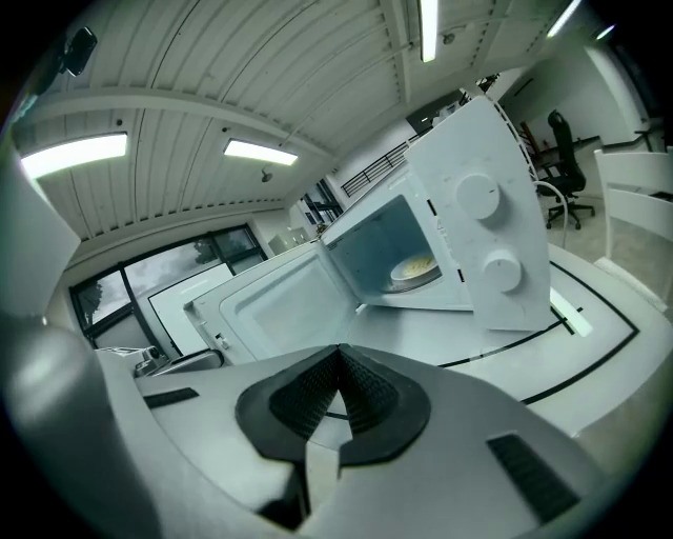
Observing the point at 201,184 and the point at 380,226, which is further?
the point at 201,184

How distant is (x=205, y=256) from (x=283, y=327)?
3.056 metres

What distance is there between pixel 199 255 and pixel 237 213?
1.103 meters

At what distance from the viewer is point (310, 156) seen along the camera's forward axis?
110.50 inches

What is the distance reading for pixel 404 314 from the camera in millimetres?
331

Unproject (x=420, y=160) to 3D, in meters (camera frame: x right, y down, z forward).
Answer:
(0.079, -0.106, 0.129)

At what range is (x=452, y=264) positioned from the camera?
19.5 centimetres

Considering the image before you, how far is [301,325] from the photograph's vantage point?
36.6 cm

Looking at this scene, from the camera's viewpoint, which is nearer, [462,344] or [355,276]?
[462,344]

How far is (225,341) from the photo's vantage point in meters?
0.262

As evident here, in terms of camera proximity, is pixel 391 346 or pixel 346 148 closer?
pixel 391 346

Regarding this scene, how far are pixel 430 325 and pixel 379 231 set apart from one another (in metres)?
0.387

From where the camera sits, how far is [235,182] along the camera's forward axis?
224.3 centimetres

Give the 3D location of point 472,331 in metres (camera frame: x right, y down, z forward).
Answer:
(0.196, 0.092, 0.185)

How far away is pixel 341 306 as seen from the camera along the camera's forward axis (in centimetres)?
44.4

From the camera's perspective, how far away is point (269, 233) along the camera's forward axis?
11.048ft

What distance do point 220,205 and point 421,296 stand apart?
3532mm

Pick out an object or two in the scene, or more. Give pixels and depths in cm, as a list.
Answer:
- oven (480, 220): 11.6 cm
- plate (415, 271): 34.8 cm
